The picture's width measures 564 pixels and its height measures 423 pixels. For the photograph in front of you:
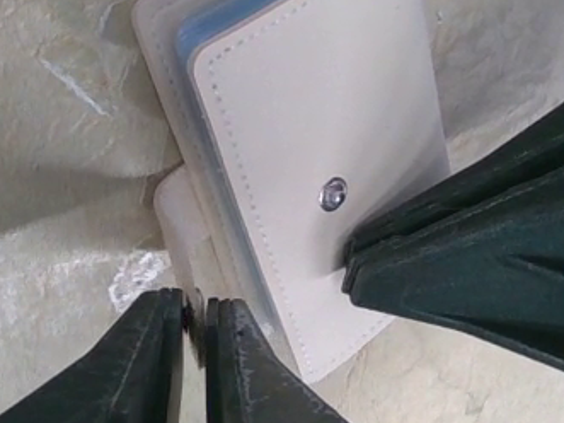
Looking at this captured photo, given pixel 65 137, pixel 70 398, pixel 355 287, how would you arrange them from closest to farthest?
pixel 70 398 → pixel 65 137 → pixel 355 287

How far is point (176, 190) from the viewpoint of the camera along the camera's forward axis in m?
0.185

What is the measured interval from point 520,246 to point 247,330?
0.080 metres

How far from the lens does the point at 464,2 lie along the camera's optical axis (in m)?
0.238

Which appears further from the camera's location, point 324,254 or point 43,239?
point 324,254

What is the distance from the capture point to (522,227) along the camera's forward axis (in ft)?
0.547

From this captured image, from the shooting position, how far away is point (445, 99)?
246 mm

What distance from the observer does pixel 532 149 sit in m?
0.177

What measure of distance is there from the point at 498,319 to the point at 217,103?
89 millimetres

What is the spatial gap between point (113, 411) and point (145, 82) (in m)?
0.106

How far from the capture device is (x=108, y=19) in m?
0.164

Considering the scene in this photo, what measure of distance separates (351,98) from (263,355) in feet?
0.287

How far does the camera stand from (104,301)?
0.604 ft

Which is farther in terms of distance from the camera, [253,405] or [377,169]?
[377,169]

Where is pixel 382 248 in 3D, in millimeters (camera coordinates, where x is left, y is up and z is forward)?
(-24, -9, 183)

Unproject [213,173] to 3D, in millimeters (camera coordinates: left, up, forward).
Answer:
(16, 9, 164)

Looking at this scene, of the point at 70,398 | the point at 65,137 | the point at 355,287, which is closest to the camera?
the point at 70,398

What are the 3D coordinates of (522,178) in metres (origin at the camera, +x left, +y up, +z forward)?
(-0.057, 0.008, 0.179)

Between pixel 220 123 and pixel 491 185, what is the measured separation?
2.74 inches

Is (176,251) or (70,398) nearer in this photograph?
(70,398)

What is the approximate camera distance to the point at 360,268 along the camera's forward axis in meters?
0.184

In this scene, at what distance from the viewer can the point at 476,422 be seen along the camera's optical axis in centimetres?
31.5
